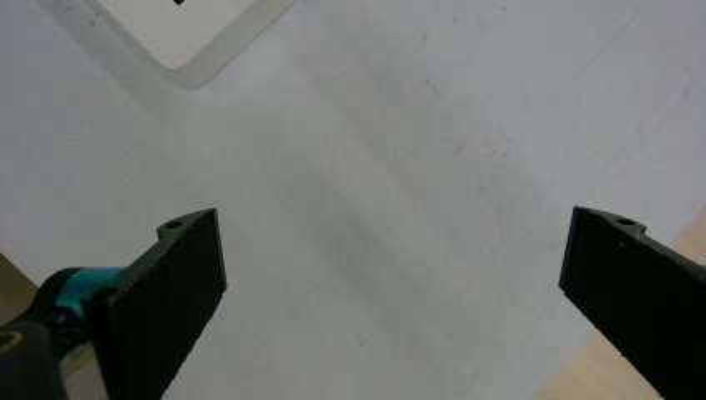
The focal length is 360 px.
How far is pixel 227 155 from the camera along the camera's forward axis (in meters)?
0.204

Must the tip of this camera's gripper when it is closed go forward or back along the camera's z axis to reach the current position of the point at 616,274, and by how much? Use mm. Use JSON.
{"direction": "back", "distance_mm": 32}

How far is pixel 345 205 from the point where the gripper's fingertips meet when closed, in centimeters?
9.9

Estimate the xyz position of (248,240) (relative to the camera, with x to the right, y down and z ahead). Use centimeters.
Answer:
(-5.9, 2.3, 20.5)

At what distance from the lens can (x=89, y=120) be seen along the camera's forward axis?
19.8cm

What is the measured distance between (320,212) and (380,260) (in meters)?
0.045

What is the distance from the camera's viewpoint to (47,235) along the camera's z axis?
195 millimetres

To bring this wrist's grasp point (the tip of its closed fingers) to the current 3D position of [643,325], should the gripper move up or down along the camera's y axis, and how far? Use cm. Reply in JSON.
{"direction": "down", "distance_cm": 1.9}

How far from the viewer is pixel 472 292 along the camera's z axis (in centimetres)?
21.7

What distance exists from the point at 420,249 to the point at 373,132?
0.074 meters

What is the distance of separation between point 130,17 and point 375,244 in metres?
0.170

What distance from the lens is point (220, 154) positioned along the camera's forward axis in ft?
0.670

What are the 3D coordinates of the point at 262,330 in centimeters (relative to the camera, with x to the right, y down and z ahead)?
(-5.1, 7.5, 20.5)

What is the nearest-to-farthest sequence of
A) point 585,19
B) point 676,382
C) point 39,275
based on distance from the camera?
point 676,382 → point 39,275 → point 585,19

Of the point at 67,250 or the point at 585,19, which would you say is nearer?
the point at 67,250

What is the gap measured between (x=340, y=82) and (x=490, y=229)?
0.125 m

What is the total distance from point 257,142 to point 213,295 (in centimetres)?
12.6

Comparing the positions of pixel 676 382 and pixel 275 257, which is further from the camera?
pixel 275 257

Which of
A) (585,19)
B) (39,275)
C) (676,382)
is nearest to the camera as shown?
(676,382)

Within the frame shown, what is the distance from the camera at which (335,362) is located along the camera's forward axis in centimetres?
20.9

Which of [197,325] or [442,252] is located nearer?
[197,325]

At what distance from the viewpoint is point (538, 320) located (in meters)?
0.221

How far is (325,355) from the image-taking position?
208mm

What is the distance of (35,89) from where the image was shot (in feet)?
0.641

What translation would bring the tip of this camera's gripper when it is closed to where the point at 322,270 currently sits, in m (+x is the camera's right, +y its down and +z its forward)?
(-0.026, 0.035, 0.096)

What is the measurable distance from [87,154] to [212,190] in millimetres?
70

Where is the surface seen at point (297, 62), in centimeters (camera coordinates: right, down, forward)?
(-3.2, -7.9, 20.9)
